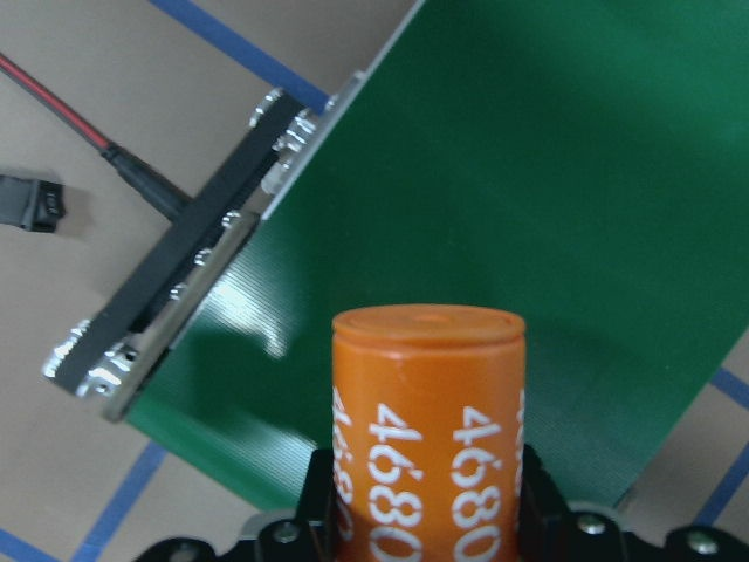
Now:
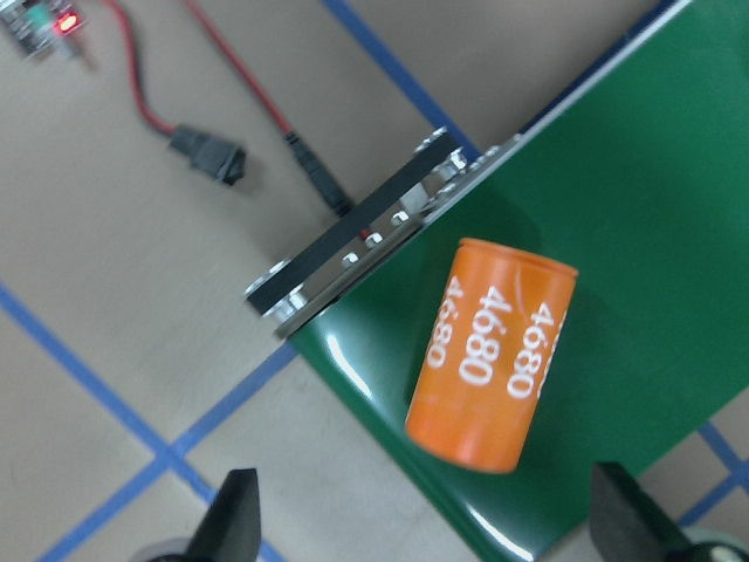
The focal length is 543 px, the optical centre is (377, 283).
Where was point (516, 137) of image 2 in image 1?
[358, 75]
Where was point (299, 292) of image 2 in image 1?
[121, 350]
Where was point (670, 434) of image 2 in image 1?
[662, 415]
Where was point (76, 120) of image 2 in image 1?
out of view
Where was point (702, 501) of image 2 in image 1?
[737, 465]
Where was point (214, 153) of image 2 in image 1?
[12, 198]
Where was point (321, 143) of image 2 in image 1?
[150, 149]
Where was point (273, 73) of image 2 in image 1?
[66, 77]
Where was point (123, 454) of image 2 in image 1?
out of view
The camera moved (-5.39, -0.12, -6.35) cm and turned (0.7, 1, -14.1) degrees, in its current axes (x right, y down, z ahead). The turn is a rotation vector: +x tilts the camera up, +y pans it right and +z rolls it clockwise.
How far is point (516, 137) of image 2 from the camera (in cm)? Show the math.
In image 1: (358, 75)
Lens distortion: small
With the camera's turn undone = (358, 75) rotated by (-0.7, -1, 14.1) degrees = (399, 83)
Disparity in x = 399 - 516 = -117 px
Pixels from centre = 399 - 377 = 22 px
Depth = (focal length * move right - pixels from centre * move ahead) / disparity = (543 * (-5.39) - 22 * (-6.35)) / (-117) = (-2926.77 - (-139.7)) / (-117) = -2787.07 / (-117) = 23.8 cm
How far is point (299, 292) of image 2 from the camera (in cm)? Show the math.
In image 1: (121, 350)
Lens distortion: small
With the camera's turn undone = (121, 350) rotated by (-0.7, -1, 14.1) degrees = (100, 291)
Disparity in x = 100 - 299 = -199 px
Pixels from centre = 100 - 377 = -277 px
Depth = (focal length * move right - pixels from centre * move ahead) / disparity = (543 * (-5.39) - (-277) * (-6.35)) / (-199) = (-2926.77 - 1758.95) / (-199) = -4685.72 / (-199) = 23.5 cm
